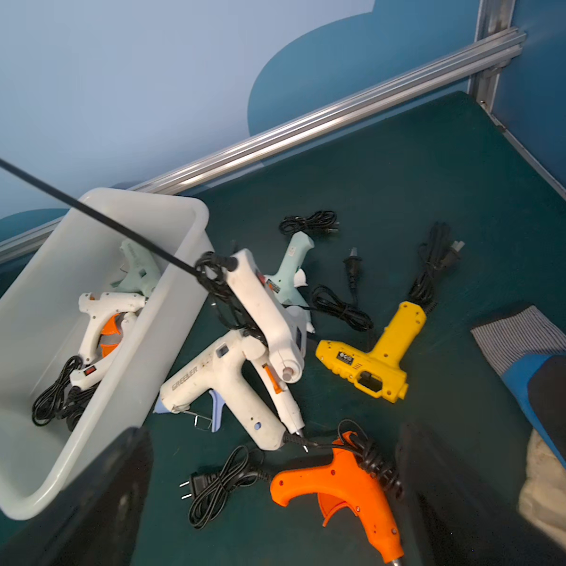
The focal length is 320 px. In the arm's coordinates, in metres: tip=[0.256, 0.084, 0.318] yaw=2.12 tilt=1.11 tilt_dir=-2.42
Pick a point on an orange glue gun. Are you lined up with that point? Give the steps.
Orange glue gun: pixel (345, 486)
Spot straight below the gripper: (365, 494)
Error right in the image: about -0.020 m
Error up in the image: about 0.006 m
Image right, in the arm's axes = (cos(yaw), sin(yaw)) = (cos(2.12), sin(2.12)) = (-0.522, 0.853)
Image up, in the arm's axes = (-sin(yaw), cos(yaw)) = (-0.853, -0.522)
Move = error right * image right + error up * image up = -0.020 * (-0.522, 0.853) + 0.006 * (-0.853, -0.522) = (0.005, -0.020) m
New position = tip + move = (0.256, 0.084) + (0.005, -0.020) = (0.261, 0.064) m
Distance to move = sqrt(0.005^2 + (-0.020)^2) = 0.021 m
Lined up (within 0.02 m)? 0.021 >= 0.02, so no
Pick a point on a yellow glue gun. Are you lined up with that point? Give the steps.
Yellow glue gun: pixel (373, 372)
Spot straight below the gripper: (365, 494)
Error right in the image: about 0.029 m
Error up in the image: about 0.108 m
Image right, in the arm's axes = (cos(yaw), sin(yaw)) = (cos(2.12), sin(2.12)) = (-0.522, 0.853)
Image up, in the arm's axes = (-sin(yaw), cos(yaw)) = (-0.853, -0.522)
Move = error right * image right + error up * image up = 0.029 * (-0.522, 0.853) + 0.108 * (-0.853, -0.522) = (-0.107, -0.032) m
New position = tip + move = (0.256, 0.084) + (-0.107, -0.032) = (0.149, 0.052) m
Distance to move = sqrt((-0.107)^2 + (-0.032)^2) = 0.112 m
Lined up (within 0.02 m)? 0.112 >= 0.02, so no
